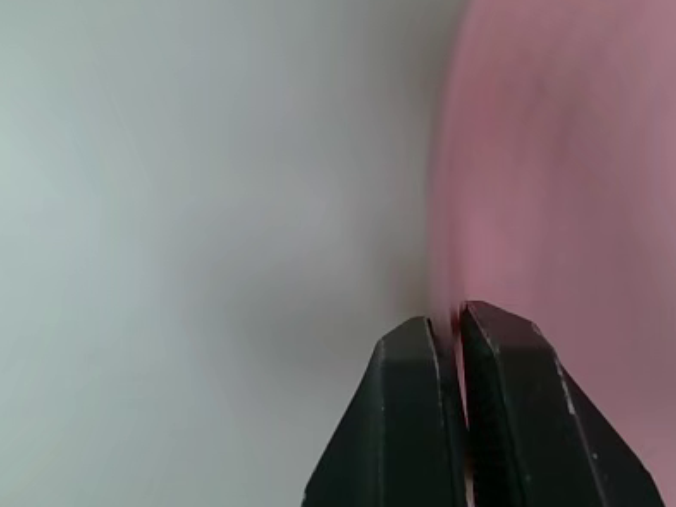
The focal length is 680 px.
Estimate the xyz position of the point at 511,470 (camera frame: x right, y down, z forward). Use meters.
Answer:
(0.016, 0.021, 0.063)

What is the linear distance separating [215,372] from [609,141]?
3.35 inches

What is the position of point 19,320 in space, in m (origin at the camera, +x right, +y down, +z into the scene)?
(-0.061, 0.013, 0.134)

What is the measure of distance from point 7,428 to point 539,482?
108mm

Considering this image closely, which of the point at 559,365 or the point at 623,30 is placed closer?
the point at 559,365

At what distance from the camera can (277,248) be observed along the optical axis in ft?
0.449

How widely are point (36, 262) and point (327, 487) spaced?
9.4cm

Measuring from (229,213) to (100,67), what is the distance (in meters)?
0.038

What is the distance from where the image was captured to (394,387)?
0.072 meters

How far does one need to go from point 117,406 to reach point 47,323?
0.069 feet

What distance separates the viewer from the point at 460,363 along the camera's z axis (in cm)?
9.2

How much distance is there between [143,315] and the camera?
0.137 metres

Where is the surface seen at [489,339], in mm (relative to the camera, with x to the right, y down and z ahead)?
(18, 10, 79)

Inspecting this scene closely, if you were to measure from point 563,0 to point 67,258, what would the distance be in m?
0.102

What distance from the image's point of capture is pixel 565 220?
111 mm

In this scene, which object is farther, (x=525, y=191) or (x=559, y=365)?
(x=525, y=191)

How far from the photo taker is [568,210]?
111mm

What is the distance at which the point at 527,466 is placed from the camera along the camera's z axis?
62 mm

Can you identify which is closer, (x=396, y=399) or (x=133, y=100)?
(x=396, y=399)

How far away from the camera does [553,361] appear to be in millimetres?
75

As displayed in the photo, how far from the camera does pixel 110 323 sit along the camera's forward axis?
0.136 metres
